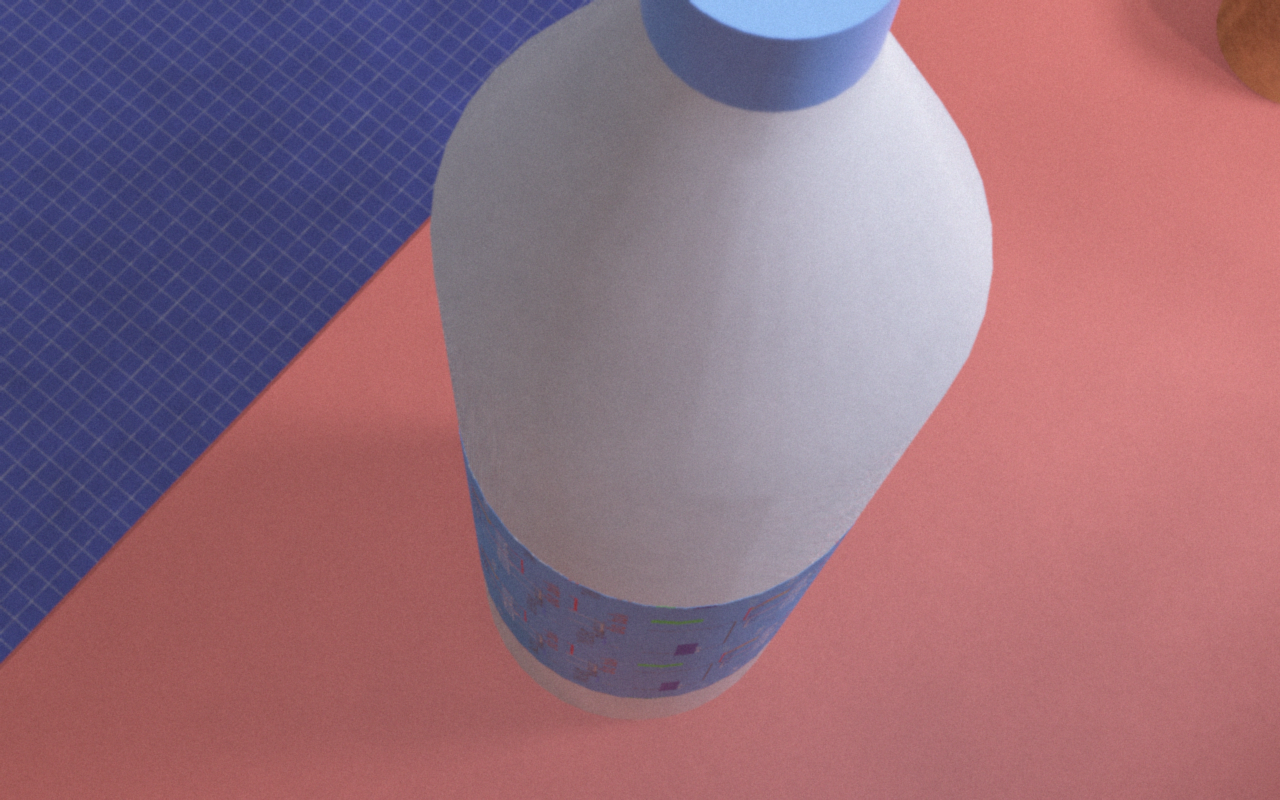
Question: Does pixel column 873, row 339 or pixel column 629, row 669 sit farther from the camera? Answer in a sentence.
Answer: Looking at pixel column 873, row 339 and pixel column 629, row 669, the one further back is pixel column 629, row 669.

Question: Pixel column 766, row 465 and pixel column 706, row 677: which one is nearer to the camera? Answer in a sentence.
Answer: Between pixel column 706, row 677 and pixel column 766, row 465, the nearer to the camera turns out to be pixel column 766, row 465.

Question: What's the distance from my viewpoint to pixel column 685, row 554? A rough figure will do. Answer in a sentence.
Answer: Measured from the camera, pixel column 685, row 554 is 269 mm away.

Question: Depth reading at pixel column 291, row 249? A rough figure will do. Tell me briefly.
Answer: Pixel column 291, row 249 is at a depth of 1489 mm.

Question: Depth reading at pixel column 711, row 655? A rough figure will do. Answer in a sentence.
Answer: The camera sees pixel column 711, row 655 at a depth of 368 mm.

